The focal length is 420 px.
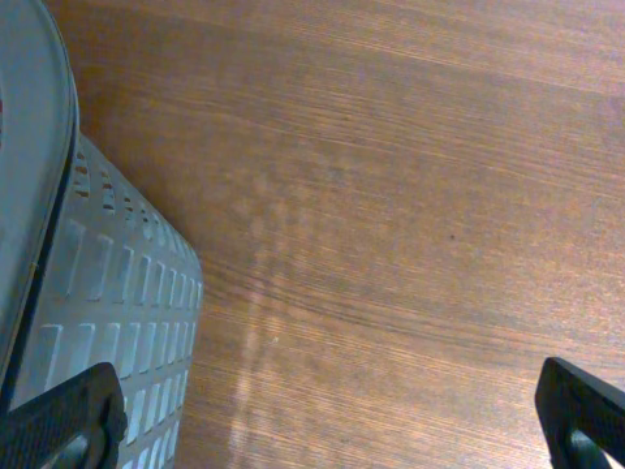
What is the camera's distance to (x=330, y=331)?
14.63 inches

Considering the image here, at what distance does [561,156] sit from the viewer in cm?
38.9

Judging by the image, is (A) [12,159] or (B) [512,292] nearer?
(A) [12,159]

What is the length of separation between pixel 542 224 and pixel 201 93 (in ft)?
1.169

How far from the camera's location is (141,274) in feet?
0.759

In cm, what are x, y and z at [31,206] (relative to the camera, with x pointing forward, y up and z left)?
(12.1, 0.8, 7.9)

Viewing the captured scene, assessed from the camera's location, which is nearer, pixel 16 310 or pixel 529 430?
pixel 16 310

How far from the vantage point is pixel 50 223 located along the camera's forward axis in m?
0.126

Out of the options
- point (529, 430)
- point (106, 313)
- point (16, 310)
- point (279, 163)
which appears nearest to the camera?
point (16, 310)

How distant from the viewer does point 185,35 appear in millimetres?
456

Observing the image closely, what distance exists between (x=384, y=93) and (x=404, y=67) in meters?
0.036

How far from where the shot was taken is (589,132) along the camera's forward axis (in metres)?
0.392

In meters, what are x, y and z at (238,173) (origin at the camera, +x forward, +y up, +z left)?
(0.413, 0.058, 0.071)

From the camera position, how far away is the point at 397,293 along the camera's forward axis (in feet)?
1.226

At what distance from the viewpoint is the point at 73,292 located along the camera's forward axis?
0.161 m

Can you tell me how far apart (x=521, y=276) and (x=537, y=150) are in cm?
12.4

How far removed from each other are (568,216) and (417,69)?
204mm
